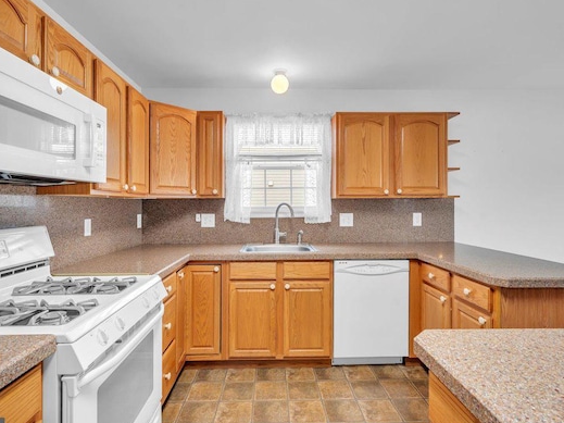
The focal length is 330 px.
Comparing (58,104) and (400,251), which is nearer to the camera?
(58,104)

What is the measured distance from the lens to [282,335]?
2498 millimetres

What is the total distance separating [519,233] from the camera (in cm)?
318

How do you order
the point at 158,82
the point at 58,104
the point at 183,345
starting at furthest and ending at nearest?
the point at 158,82 > the point at 183,345 > the point at 58,104

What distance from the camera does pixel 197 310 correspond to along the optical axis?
246cm

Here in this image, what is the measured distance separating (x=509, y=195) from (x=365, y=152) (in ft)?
5.06

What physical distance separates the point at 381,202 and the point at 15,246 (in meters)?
2.68

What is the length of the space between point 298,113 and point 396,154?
93 cm

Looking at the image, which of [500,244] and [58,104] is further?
[500,244]

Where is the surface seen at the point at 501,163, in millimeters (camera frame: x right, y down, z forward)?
(2073, -452, 3167)

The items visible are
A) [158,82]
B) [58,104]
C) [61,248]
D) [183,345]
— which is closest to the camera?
[58,104]

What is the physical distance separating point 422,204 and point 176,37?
2.45 meters

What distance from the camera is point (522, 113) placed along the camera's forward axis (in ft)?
10.4

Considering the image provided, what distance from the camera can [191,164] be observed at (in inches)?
105

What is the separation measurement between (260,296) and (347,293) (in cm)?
66

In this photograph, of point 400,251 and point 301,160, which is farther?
point 301,160

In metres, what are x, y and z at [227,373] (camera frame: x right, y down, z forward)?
(-0.40, 1.20, 2.47)

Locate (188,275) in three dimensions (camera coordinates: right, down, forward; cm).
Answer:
(-69, 47, 243)

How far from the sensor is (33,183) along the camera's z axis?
4.83 ft

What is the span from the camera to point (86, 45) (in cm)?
223

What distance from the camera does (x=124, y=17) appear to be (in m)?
1.92

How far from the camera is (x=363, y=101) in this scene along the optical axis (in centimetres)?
313

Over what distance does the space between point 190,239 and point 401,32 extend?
2310 mm
